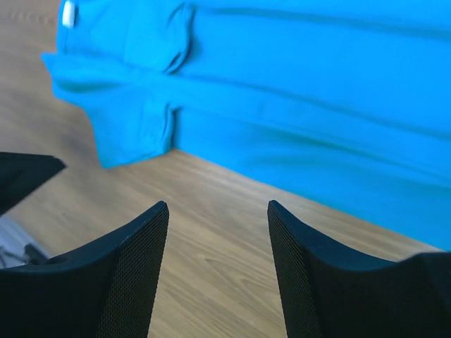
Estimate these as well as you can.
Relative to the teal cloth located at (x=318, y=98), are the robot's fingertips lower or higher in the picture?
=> lower
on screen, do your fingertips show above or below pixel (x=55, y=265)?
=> above
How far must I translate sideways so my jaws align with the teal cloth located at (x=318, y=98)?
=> right by 0.078 metres
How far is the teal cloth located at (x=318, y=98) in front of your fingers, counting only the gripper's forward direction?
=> approx. 0.101 metres
